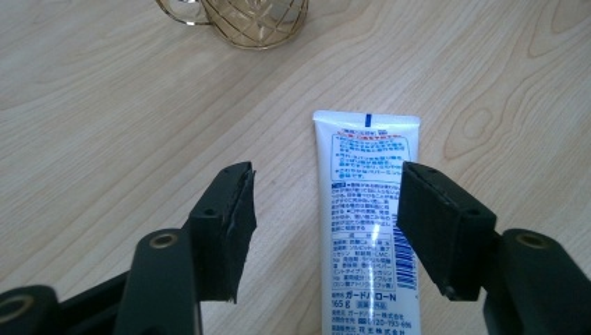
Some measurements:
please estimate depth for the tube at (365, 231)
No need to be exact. 13 centimeters
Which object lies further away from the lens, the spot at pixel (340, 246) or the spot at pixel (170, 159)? the spot at pixel (170, 159)
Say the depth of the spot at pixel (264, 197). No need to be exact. 17 centimeters
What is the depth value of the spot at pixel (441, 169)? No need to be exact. 17 centimeters
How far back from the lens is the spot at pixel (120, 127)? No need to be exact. 19 centimeters
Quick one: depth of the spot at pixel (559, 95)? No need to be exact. 19 centimeters
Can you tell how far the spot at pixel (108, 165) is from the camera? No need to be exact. 18 centimeters
